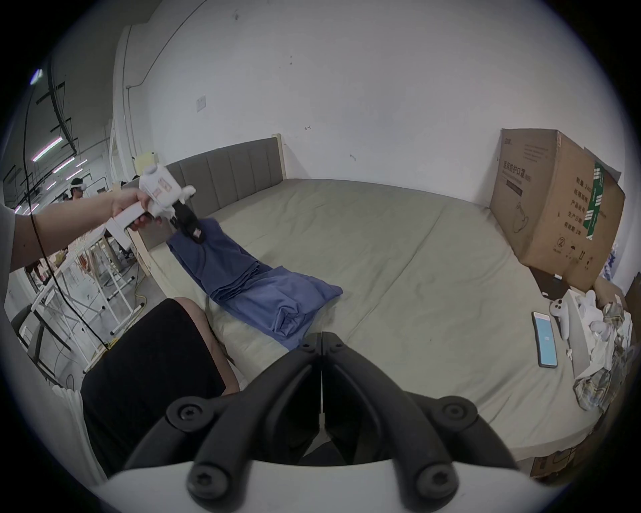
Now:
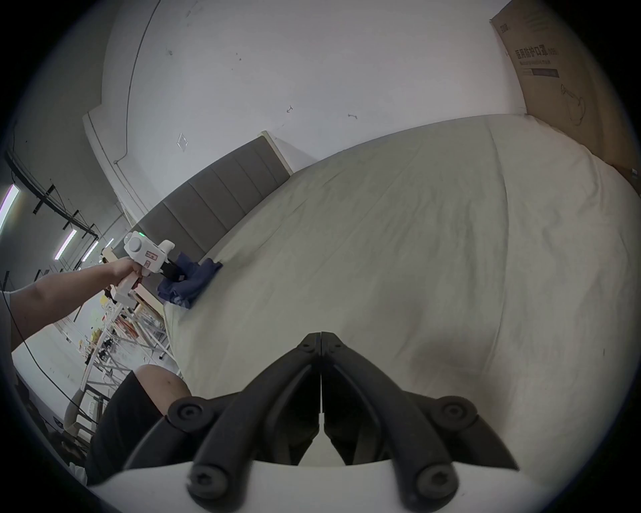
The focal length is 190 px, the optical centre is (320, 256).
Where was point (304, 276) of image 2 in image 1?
[294, 267]
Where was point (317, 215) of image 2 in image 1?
[304, 232]
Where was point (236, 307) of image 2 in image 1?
hidden
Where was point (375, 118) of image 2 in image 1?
[369, 166]
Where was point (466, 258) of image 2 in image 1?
[372, 283]
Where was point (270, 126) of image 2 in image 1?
[285, 132]
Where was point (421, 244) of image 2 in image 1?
[355, 270]
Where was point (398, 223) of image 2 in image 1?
[349, 257]
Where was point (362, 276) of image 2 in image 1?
[324, 275]
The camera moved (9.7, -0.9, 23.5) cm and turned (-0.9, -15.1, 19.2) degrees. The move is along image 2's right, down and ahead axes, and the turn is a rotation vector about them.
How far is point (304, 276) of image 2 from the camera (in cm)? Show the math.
In image 1: (294, 267)
Lens distortion: small
With the camera's turn undone = (294, 267) rotated by (0.9, 15.1, -19.2) degrees = (348, 264)
Disparity in x = 348 − 304 = 44 px
Pixels from centre = 348 − 320 = 28 px
Depth = (focal length × move right − pixels from centre × move ahead) / disparity = (190 × 9.7 − 28 × 23.5) / 44 = (1843 − 658) / 44 = 1185 / 44 = 26.9 cm
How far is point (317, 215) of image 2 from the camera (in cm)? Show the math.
In image 1: (304, 232)
Lens distortion: small
With the camera's turn undone = (304, 232) rotated by (0.9, 15.1, -19.2) degrees = (346, 227)
Disparity in x = 346 − 317 = 29 px
Pixels from centre = 346 − 320 = 26 px
Depth = (focal length × move right − pixels from centre × move ahead) / disparity = (190 × 9.7 − 26 × 23.5) / 29 = (1843 − 611) / 29 = 1232 / 29 = 42.5 cm
